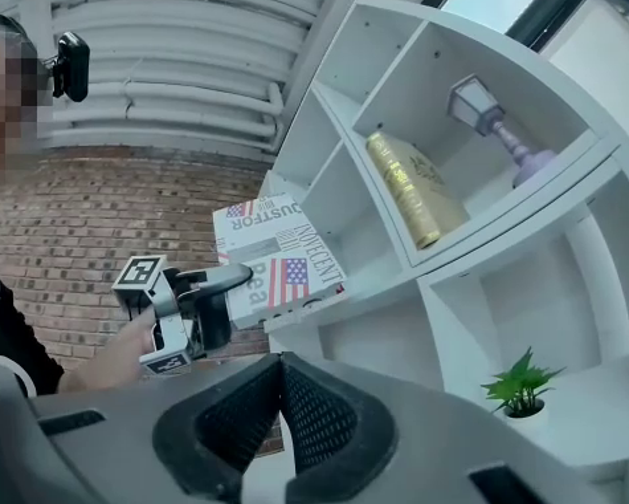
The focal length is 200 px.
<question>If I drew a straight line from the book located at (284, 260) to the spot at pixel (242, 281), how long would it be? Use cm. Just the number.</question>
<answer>6.9</answer>
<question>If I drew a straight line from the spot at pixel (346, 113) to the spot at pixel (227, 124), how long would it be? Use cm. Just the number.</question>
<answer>100.4</answer>
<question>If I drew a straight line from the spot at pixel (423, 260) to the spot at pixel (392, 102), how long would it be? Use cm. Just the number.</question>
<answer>31.7</answer>
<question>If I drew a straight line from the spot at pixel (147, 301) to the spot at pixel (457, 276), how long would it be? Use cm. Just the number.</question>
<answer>42.2</answer>
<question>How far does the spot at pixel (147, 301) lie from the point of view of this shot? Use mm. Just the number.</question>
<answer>213</answer>
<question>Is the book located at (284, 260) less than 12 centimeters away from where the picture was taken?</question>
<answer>nope</answer>
